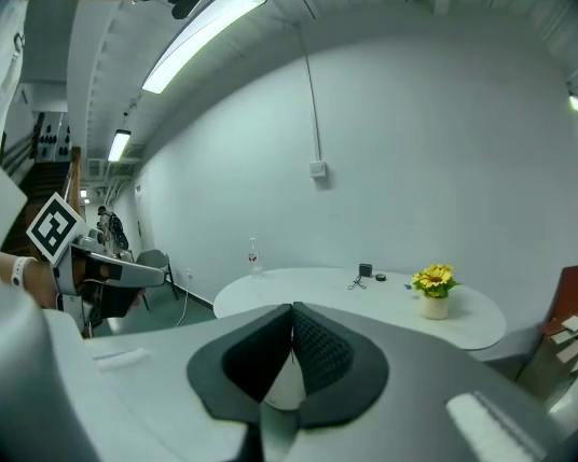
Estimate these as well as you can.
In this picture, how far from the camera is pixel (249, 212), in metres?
approx. 1.174 metres
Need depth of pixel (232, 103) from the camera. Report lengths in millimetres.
approx. 1099 millimetres
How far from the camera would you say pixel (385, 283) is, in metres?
approx. 0.675 metres
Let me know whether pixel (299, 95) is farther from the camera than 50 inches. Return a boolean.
false
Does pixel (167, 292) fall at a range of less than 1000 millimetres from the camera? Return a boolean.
false
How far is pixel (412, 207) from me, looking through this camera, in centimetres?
approx. 68.4 centimetres
